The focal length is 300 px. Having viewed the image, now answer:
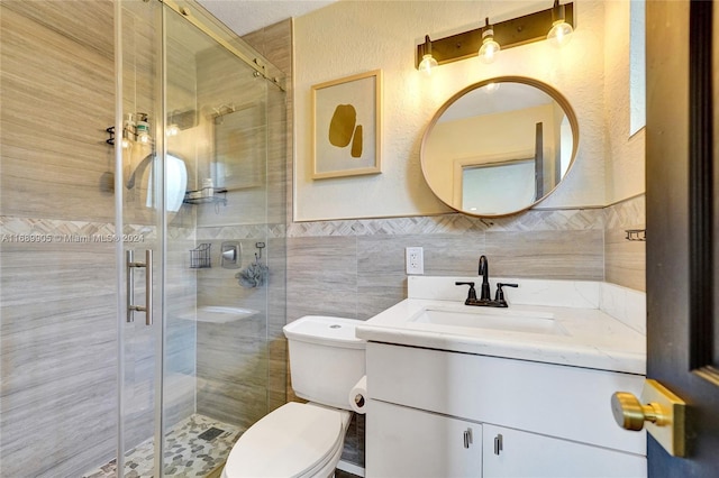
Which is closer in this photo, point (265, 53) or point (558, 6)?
point (558, 6)

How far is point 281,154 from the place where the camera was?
66.9 inches

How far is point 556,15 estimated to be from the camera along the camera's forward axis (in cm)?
114

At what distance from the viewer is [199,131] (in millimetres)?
1497

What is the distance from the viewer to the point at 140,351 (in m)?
1.23

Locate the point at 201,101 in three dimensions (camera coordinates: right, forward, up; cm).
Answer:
(-80, 152, 70)

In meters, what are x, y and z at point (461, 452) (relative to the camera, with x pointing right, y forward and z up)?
(0.26, 0.78, -0.56)

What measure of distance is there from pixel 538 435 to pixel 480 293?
59 centimetres

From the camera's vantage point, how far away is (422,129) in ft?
4.49

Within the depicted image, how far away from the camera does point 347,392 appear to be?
1223 mm

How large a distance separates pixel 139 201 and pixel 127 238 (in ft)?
0.49

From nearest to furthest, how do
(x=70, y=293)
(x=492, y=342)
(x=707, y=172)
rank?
1. (x=707, y=172)
2. (x=492, y=342)
3. (x=70, y=293)

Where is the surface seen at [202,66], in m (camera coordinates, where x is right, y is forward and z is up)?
(-0.77, 1.47, 0.85)

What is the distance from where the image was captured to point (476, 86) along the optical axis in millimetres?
1267

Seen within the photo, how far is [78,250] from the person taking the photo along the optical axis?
142cm

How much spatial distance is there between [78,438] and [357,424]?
51.5 inches

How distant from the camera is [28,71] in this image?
1.25 metres

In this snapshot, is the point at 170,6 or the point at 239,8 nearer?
the point at 170,6

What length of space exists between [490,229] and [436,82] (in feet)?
2.30

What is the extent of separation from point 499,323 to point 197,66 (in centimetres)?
174

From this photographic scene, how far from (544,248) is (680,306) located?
875 mm

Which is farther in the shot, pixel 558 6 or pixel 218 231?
pixel 218 231

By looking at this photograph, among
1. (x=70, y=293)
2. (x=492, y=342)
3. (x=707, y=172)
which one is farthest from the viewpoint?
(x=70, y=293)
